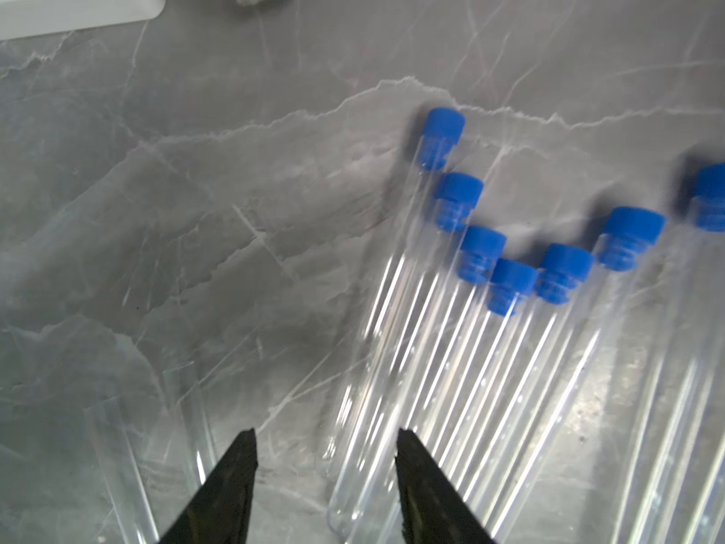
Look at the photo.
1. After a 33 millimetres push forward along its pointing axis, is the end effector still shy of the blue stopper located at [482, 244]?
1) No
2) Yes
2
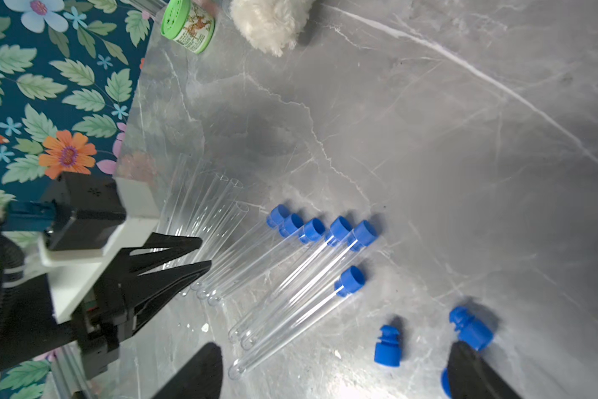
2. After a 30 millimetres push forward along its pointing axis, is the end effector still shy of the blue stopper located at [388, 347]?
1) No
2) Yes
2
